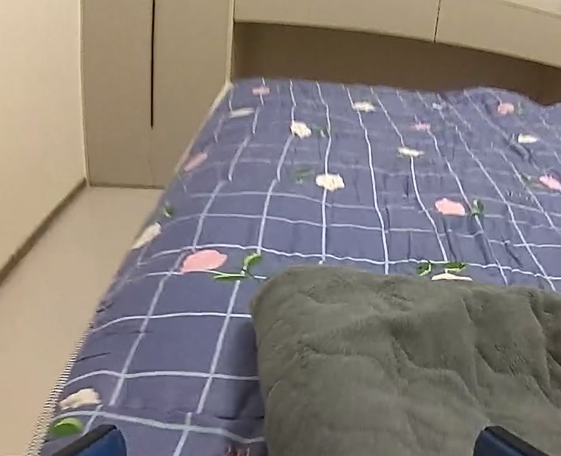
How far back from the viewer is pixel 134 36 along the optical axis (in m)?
1.777

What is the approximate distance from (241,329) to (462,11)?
1.656m

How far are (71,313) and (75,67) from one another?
0.919 metres

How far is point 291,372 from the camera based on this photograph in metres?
0.271

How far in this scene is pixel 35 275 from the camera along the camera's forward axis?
147.5 centimetres

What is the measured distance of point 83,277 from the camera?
1490 mm

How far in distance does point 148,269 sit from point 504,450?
0.447 m

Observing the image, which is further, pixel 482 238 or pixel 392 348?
pixel 482 238

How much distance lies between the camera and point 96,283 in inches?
57.46

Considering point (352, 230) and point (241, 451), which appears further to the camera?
point (352, 230)

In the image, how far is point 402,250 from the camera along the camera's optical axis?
0.576m

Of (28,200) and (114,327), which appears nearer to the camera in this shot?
(114,327)

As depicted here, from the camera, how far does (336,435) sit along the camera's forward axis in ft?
0.749

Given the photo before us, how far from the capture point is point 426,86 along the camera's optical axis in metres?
1.970

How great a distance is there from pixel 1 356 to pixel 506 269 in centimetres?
112.8

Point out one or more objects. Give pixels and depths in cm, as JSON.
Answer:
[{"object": "grey fleece pants", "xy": [458, 393], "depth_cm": 27.1}]

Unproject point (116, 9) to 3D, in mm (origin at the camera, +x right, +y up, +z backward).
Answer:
(-568, 771, -1736)

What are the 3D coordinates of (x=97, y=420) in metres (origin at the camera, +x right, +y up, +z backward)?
(-0.125, -0.126, -0.335)
